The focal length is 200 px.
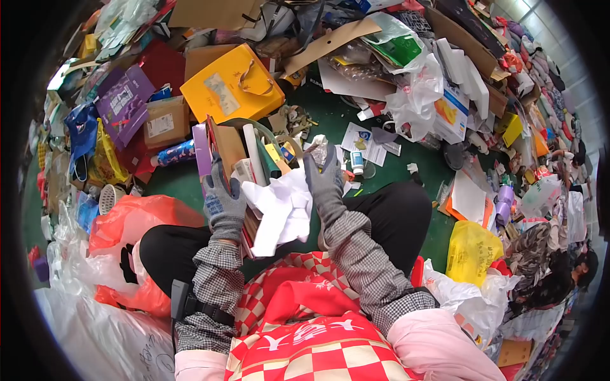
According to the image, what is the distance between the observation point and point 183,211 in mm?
417

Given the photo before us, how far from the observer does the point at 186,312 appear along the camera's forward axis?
214 mm

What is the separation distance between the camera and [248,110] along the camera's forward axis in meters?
0.682

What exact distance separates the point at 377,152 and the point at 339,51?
0.496m

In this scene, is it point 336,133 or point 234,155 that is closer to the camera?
point 234,155

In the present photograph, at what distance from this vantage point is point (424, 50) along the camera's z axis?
57.1cm

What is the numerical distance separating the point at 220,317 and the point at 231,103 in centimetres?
71.4

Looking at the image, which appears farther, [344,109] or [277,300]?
[344,109]

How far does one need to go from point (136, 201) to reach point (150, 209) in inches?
2.69

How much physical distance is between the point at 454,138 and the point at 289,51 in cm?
95.5

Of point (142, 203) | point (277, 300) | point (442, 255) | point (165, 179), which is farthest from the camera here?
point (442, 255)

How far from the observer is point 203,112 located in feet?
2.046

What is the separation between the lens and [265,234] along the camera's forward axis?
0.315 meters

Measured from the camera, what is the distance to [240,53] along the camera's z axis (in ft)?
2.053

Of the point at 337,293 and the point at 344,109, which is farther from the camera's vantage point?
the point at 344,109

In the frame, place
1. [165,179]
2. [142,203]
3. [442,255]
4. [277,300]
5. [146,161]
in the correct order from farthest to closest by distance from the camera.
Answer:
[442,255]
[165,179]
[146,161]
[142,203]
[277,300]

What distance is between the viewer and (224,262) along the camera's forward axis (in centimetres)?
27.7

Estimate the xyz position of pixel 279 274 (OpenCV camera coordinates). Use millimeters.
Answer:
(-85, 187, 414)

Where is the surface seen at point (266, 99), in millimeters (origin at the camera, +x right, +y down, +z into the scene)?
(-198, -372, 694)

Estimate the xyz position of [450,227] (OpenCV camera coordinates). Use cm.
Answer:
(72.8, 19.0, 87.0)

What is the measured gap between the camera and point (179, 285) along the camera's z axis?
0.228m

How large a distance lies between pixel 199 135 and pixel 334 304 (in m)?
0.474

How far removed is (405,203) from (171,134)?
35.26 inches
